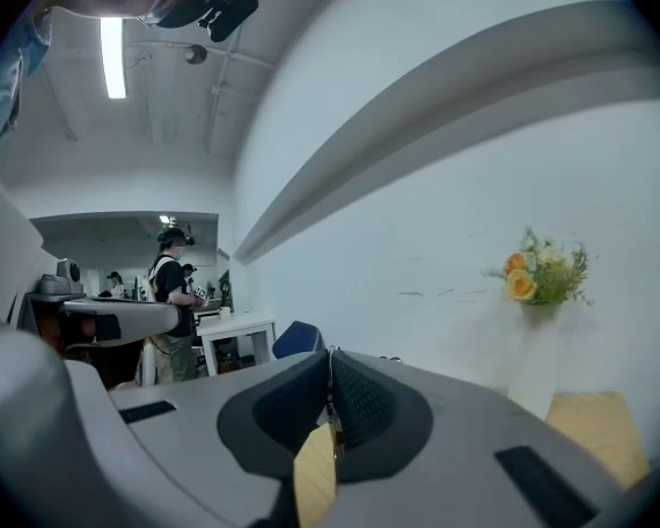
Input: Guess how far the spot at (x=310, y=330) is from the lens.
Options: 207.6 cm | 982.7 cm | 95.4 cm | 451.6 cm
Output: 95.4 cm
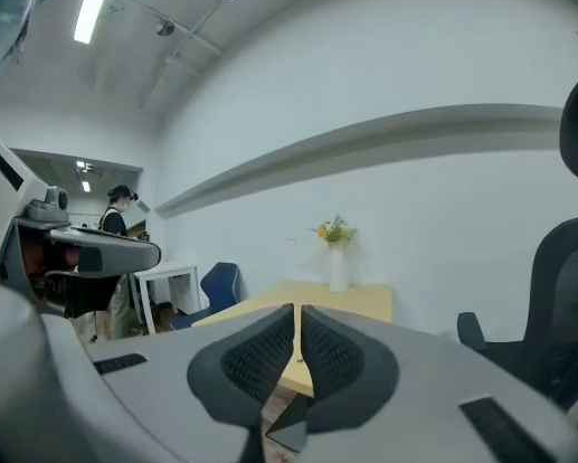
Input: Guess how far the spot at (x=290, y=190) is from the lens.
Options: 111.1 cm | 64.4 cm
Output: 111.1 cm
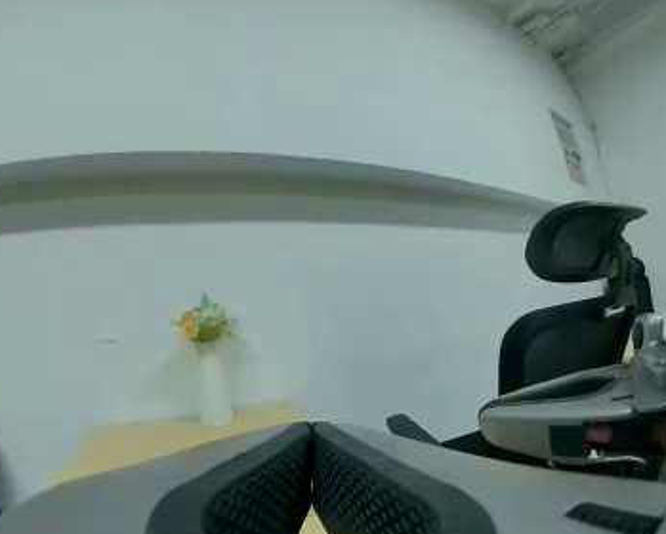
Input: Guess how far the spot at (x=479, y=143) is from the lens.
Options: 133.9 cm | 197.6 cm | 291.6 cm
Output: 133.9 cm
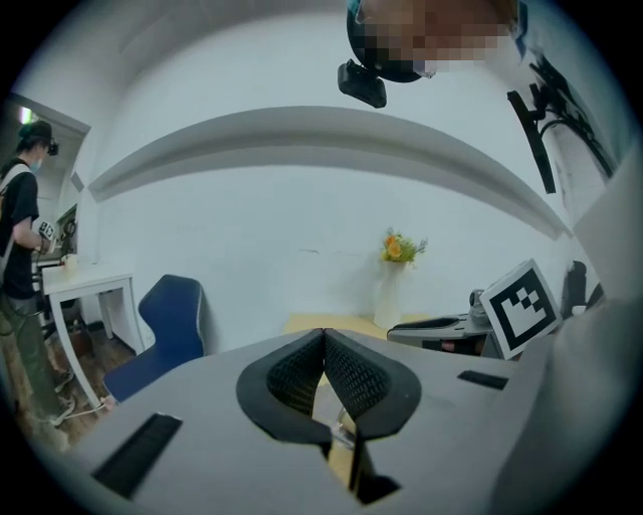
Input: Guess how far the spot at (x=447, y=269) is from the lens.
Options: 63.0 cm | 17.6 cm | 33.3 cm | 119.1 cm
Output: 63.0 cm
